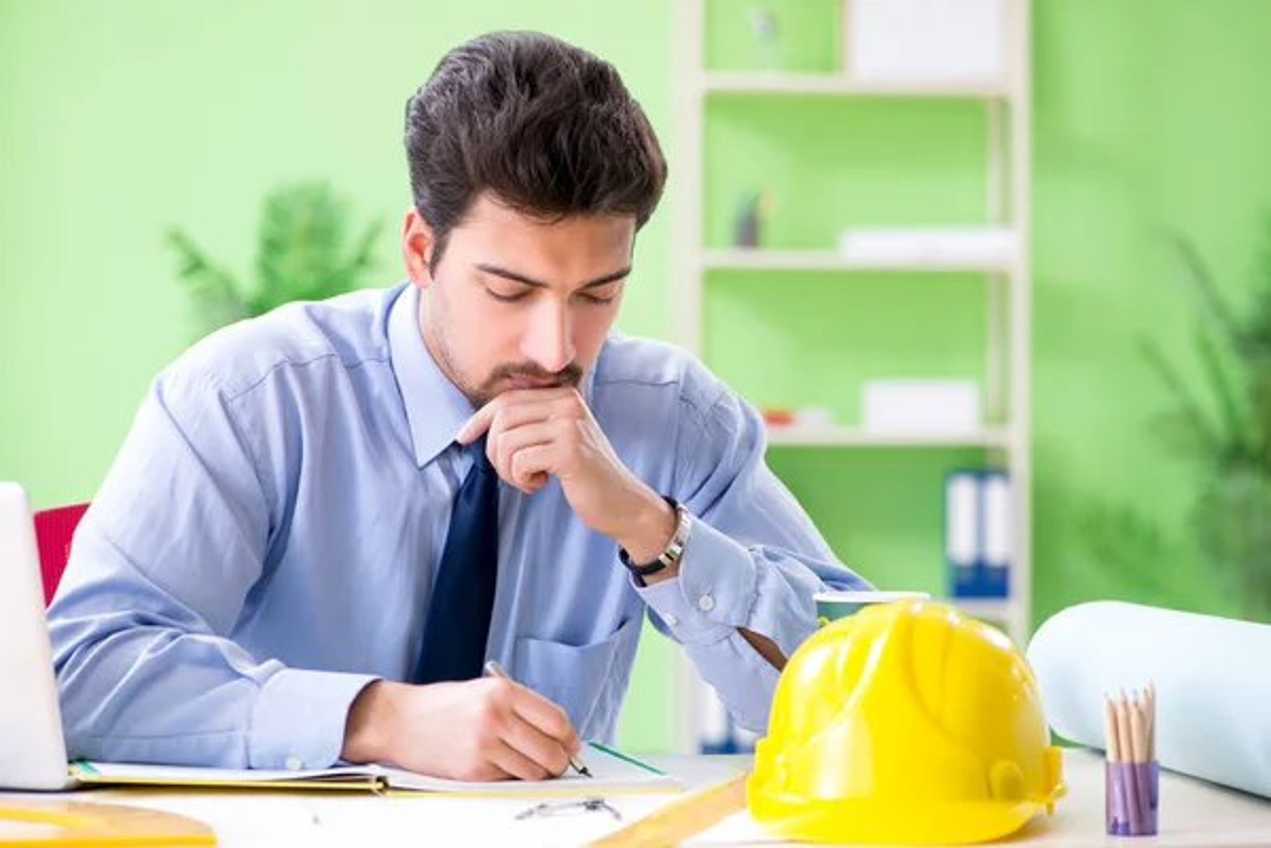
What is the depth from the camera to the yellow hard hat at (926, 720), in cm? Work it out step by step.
Edge pixels: (747, 784), (1065, 784)
Actual size across the view ≈ 30.8 cm
Size in the image = 1065 − 747 = 318 px
Focal length ≈ 2830 px
Distance from the camera = focal length × actual size / size in the image = 2830 × 30.8 / 318 = 274.1 cm
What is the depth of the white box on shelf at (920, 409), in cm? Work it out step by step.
Edge pixels: (861, 406), (979, 406)
Actual size across the view ≈ 29.2 cm
Size in the image = 979 − 861 = 118 px
Distance from the camera = focal length × actual size / size in the image = 2830 × 29.2 / 118 = 700.3 cm
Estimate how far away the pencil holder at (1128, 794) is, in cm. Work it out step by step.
Edge pixels: (1132, 762), (1132, 836)
Actual size across the view ≈ 7.2 cm
Size in the image = 836 − 762 = 74 px
Distance from the camera = focal length × actual size / size in the image = 2830 × 7.2 / 74 = 275.4 cm
